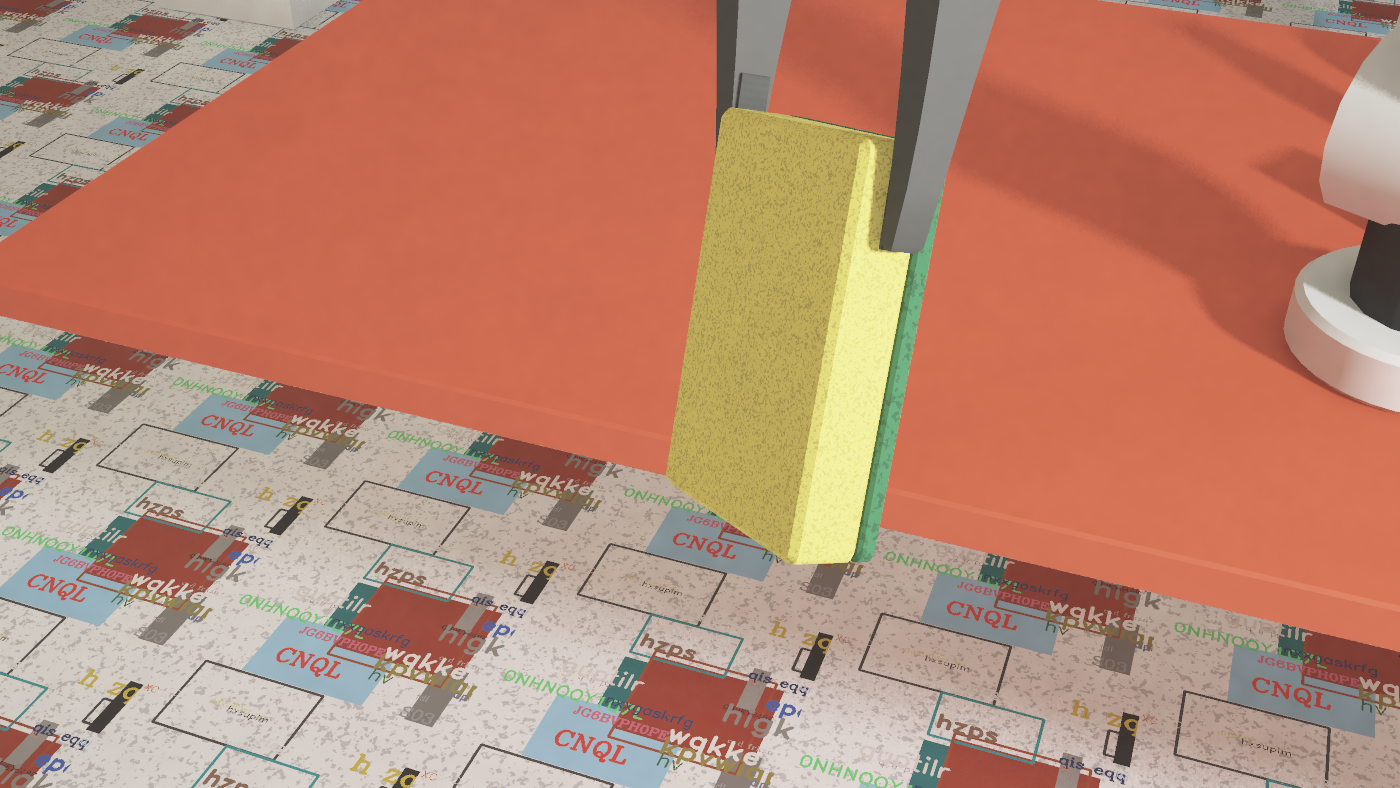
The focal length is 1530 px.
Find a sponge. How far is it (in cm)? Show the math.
Pixel: (797, 339)
Opposite edges: (758, 542), (837, 125)
Size in pixels = √((837 − 758)² + (542 − 125)²) = 424 px
Physical size ≈ 11.3 cm
Distance = focal length × physical size ÷ size in pixels = 1530 × 11.3 ÷ 424 = 40.8 cm
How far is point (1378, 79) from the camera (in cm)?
78.4
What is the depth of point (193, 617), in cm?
169.3
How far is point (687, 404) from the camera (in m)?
0.450
